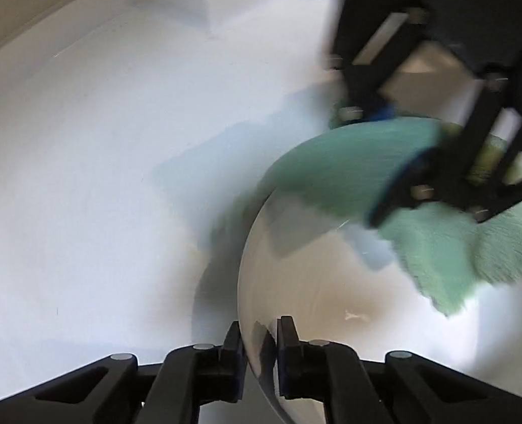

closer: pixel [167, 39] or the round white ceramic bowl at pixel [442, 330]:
the round white ceramic bowl at pixel [442, 330]
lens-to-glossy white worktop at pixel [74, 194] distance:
24.7 centimeters
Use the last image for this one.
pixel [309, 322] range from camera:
19.0 centimeters
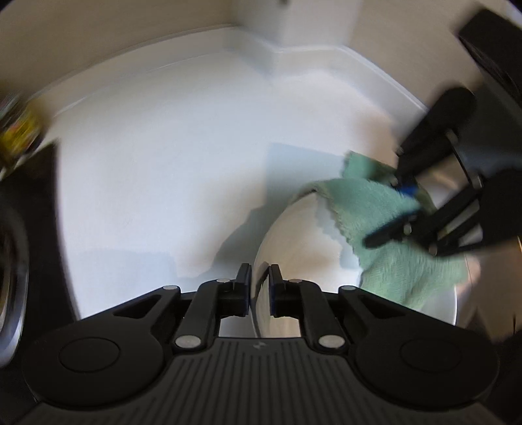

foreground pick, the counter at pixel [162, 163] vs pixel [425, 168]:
pixel [425, 168]
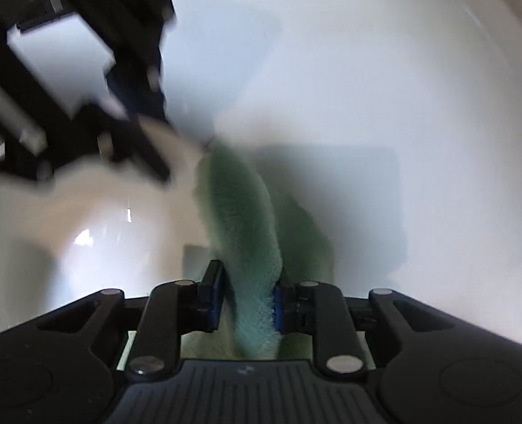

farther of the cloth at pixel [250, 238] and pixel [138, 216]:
pixel [138, 216]
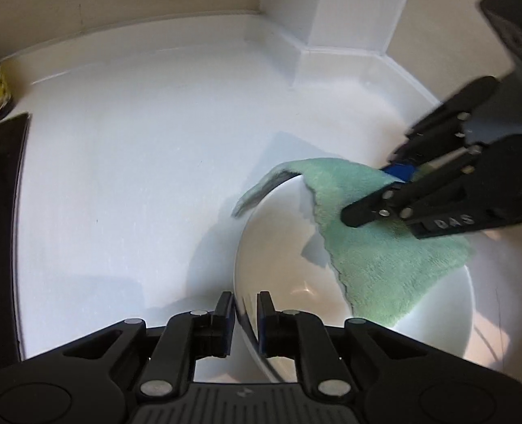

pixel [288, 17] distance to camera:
35.3 centimeters
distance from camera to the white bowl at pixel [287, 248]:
18.8 centimeters
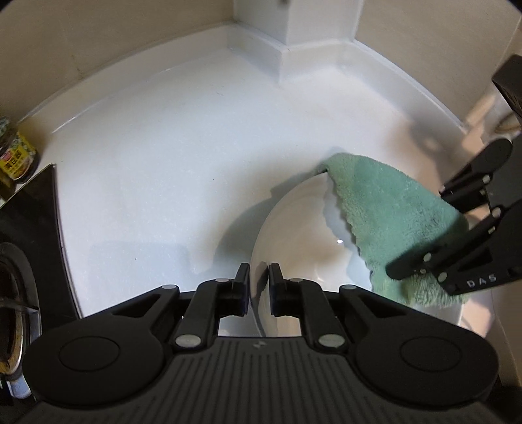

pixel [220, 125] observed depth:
30.5 centimeters
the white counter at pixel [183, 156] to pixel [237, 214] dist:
10.2 centimeters
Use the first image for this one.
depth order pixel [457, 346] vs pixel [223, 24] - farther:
pixel [223, 24]
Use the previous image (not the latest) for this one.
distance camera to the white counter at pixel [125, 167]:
23.8 centimeters
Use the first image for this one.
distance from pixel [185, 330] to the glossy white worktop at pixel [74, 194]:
13.4 centimeters
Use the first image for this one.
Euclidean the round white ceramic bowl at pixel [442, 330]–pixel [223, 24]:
34.1 centimeters
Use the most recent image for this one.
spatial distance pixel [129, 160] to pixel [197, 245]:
15.0 centimeters
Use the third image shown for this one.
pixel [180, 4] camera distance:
26.8 centimeters
